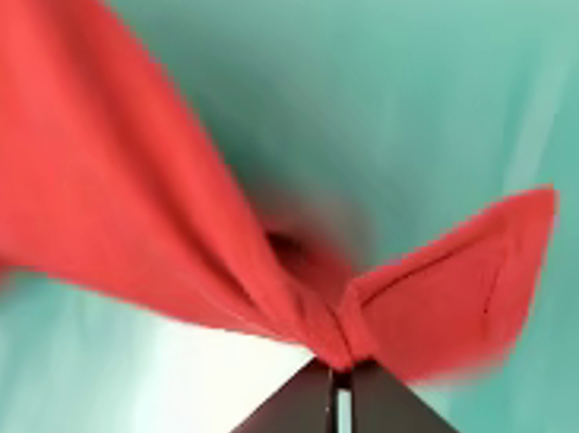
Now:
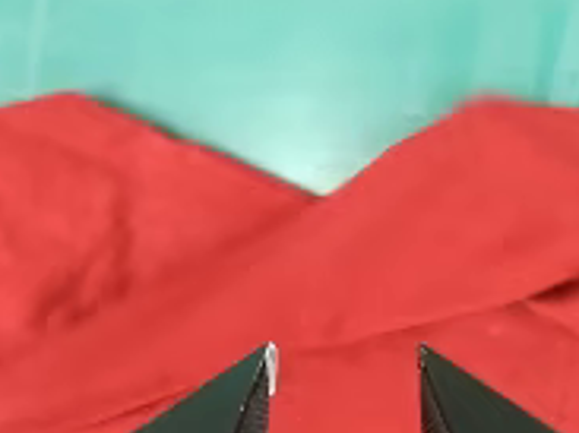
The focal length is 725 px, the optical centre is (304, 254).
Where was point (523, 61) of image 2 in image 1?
out of view
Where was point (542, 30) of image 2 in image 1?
out of view
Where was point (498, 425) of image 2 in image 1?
on the gripper
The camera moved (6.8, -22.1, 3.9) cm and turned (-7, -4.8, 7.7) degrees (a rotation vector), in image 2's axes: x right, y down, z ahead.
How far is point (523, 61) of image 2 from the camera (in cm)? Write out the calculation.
Match in image 1: out of view, so can't triangulate
Estimated depth ≈ 34.9 cm
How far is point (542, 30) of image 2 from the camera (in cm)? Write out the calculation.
Match in image 1: out of view, so can't triangulate
Estimated depth ≈ 34.7 cm
